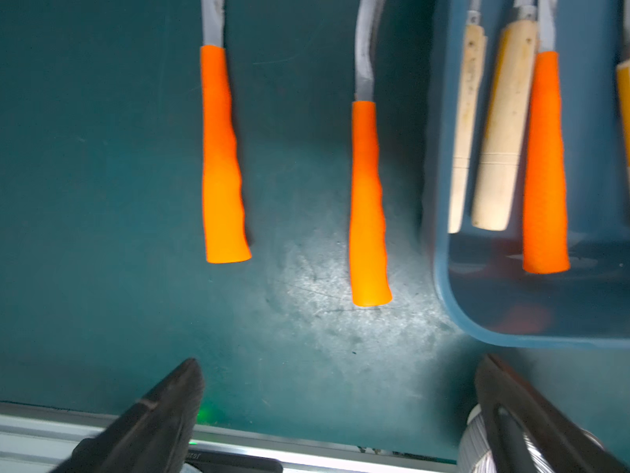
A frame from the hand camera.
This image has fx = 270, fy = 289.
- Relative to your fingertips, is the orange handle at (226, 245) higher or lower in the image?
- Higher.
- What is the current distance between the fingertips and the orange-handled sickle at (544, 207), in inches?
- ~7.5 inches.
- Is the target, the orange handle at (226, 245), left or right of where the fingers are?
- Left.
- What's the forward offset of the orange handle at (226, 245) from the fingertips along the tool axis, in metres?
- ~0.108 metres.
